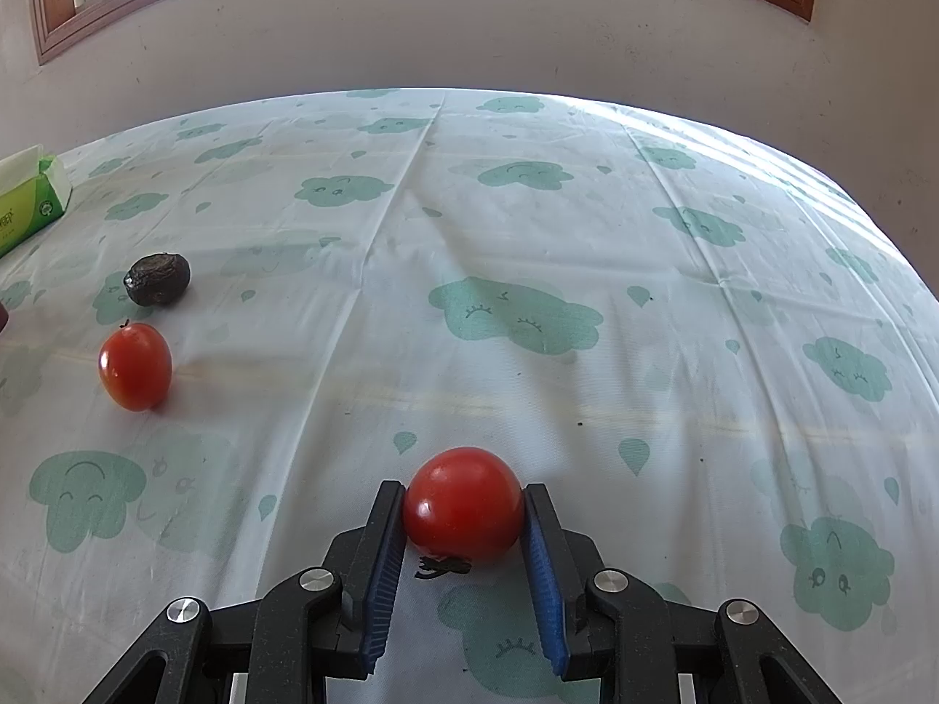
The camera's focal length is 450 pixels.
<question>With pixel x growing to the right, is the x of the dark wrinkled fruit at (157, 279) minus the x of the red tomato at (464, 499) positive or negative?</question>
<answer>negative</answer>
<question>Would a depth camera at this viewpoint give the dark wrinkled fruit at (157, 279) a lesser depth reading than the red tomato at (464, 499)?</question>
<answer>no</answer>
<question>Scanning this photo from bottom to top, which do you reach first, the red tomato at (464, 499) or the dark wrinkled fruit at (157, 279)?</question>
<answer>the red tomato</answer>
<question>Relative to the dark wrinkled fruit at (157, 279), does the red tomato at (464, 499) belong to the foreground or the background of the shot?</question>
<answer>the foreground</answer>
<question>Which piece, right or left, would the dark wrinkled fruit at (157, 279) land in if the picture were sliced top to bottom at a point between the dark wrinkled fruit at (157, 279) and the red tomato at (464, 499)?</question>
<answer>left</answer>
